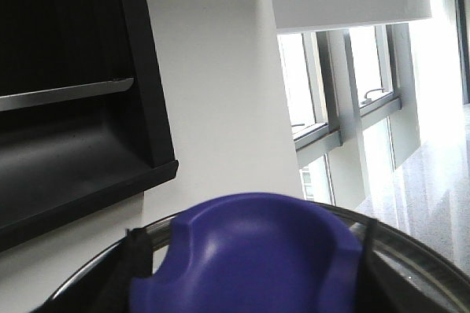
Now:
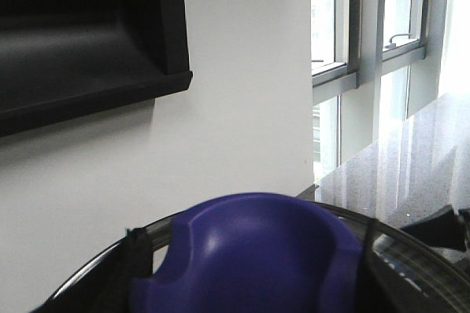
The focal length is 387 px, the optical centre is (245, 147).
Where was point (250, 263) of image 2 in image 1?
moved
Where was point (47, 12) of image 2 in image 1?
[34, 125]
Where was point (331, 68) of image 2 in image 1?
[313, 130]
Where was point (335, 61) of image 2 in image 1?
[316, 122]
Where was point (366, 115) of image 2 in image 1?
[354, 170]
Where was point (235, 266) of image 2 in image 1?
moved
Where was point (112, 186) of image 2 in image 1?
hidden
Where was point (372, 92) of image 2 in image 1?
[357, 147]
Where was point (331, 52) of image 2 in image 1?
[311, 114]
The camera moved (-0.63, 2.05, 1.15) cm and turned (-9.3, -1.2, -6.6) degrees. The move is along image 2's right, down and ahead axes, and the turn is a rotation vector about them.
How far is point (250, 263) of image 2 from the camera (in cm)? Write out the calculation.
In image 1: it moved, so can't triangulate
Depth by eye ≈ 10.8 cm
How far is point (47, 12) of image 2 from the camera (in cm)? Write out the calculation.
In image 1: (34, 125)
Lens distortion: small
With the camera's turn undone = (34, 125) rotated by (9.3, 1.2, 6.6) degrees = (46, 37)
Shift in y = 37 − 12 = 25 px
Pixels from centre = 37 − 147 = -110 px
Depth = (focal length × move down − pixels from centre × move ahead) / shift = (387 × 2.05 − (-110) × 1.15) / 25 = (793.35 − (-126.5)) / 25 = 919.85 / 25 = 36.8 cm
